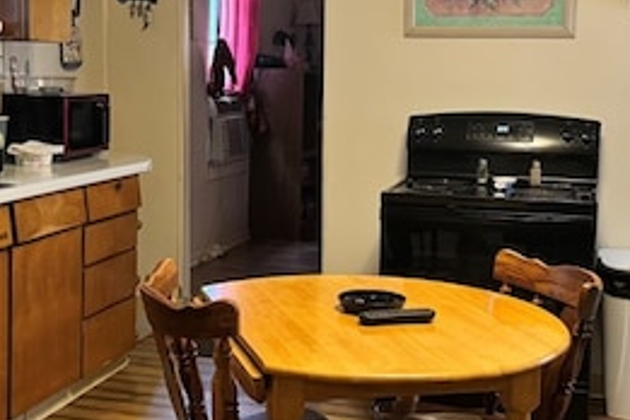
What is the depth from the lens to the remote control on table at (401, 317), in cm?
248.4
